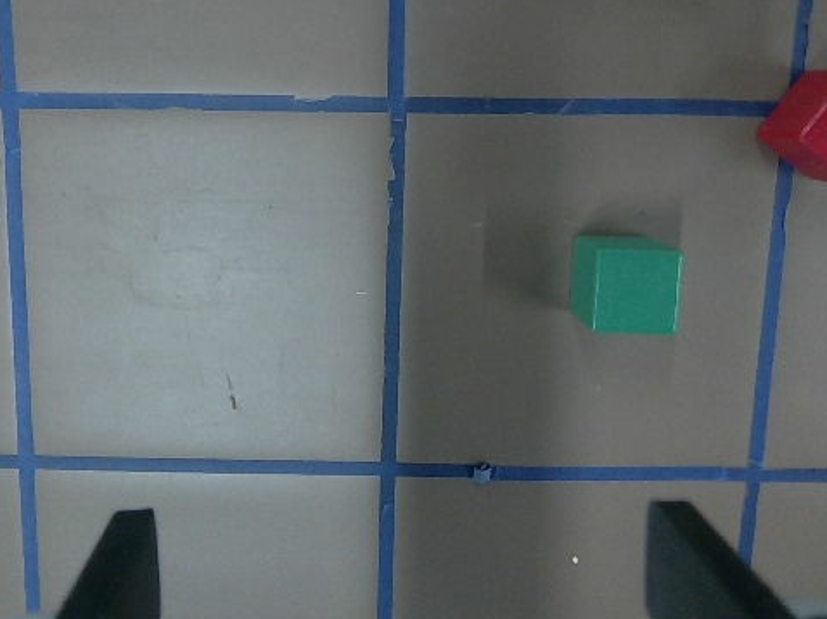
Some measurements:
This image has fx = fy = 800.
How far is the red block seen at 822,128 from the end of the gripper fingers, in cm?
~39.9 cm
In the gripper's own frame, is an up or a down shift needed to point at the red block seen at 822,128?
up
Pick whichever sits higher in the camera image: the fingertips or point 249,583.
the fingertips
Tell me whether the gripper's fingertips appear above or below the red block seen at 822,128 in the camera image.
below
